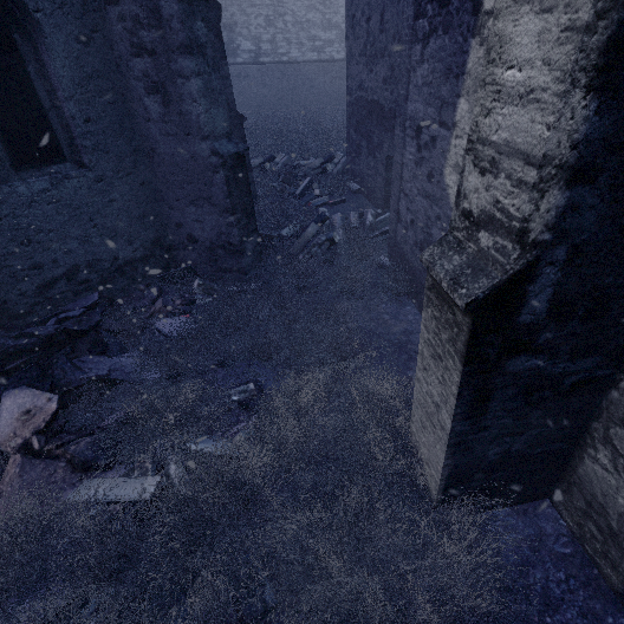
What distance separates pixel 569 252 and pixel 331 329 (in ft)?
11.3

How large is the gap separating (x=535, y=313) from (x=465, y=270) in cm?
45

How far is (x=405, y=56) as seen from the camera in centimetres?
509

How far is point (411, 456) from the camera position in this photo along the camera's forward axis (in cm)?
327

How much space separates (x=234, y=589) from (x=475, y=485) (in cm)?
197

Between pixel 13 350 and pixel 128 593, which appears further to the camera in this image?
pixel 13 350

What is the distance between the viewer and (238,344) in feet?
15.7

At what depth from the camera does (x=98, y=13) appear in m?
4.73

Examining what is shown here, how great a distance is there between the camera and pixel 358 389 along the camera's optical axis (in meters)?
4.20

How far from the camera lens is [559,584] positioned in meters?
2.72

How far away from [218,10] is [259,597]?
898 centimetres

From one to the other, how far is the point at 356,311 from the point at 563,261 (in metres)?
3.91

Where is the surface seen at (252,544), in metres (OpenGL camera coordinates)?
(-0.45, -1.77, -2.88)

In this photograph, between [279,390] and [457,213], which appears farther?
[279,390]

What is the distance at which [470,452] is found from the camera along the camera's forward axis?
2632mm

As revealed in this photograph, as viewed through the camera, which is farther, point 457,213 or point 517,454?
point 517,454

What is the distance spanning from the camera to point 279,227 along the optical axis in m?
7.92

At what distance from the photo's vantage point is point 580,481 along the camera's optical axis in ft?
9.31

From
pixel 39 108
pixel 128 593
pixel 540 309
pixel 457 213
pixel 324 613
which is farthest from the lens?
pixel 39 108

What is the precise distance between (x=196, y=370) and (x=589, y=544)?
159 inches

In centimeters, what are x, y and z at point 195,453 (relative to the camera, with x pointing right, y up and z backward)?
(-112, -138, -372)

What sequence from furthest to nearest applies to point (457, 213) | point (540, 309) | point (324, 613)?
point (324, 613), point (457, 213), point (540, 309)

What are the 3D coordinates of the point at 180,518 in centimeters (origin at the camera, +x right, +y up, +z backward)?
(-98, -155, -287)
